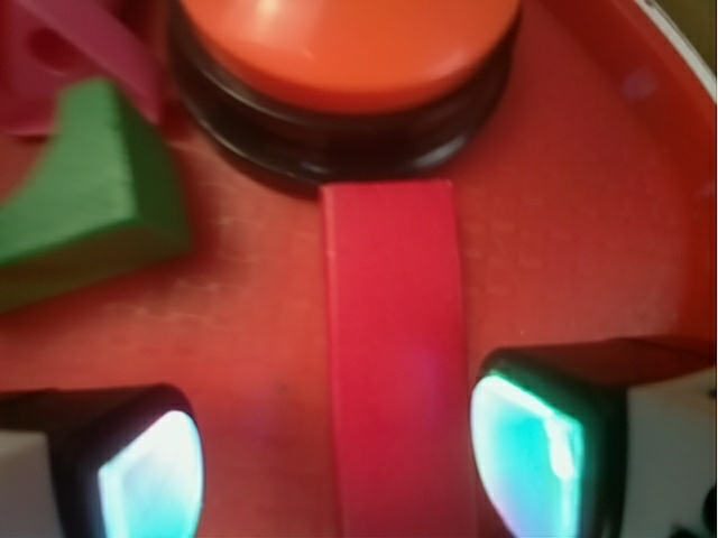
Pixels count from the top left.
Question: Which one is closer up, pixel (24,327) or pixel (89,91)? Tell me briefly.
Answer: Comparing how far pixel (24,327) and pixel (89,91) are from the camera, the nearer is pixel (89,91).

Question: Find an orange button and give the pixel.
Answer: (338,67)

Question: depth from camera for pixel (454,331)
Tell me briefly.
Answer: In camera coordinates, pixel (454,331) has a depth of 7.6 centimeters.

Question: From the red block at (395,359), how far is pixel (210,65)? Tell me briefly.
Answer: The vector from the red block at (395,359) to pixel (210,65) has a length of 6.8 centimeters.

